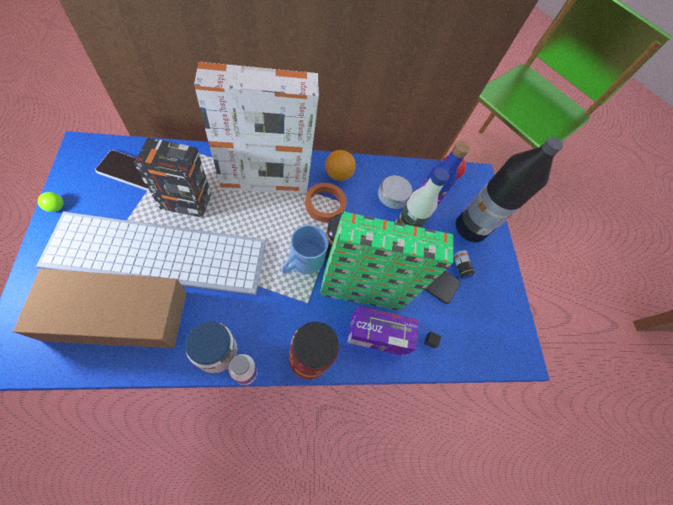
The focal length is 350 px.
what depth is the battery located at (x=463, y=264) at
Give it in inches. Approx. 32.7 inches.
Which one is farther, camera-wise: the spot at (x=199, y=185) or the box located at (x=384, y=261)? The spot at (x=199, y=185).
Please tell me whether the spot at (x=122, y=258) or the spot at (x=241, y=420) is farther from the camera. The spot at (x=241, y=420).
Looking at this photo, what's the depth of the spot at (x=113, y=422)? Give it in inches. Approx. 50.5 inches.
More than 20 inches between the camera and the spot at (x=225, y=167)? Yep.
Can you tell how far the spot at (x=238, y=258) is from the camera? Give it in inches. Approx. 30.2 inches.
